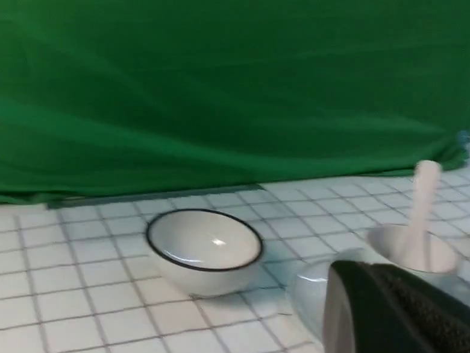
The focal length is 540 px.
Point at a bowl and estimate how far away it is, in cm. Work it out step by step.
Pixel: (206, 247)
Edge pixels: (150, 252), (263, 252)
Span in pixels = 263 − 150 = 113 px
Real span ≈ 10.3 cm
Depth = focal length × real span / span in pixels = 540 × 10.3 / 113 = 49.2 cm
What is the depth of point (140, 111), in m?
0.679
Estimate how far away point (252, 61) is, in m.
0.707
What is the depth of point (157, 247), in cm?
51.4
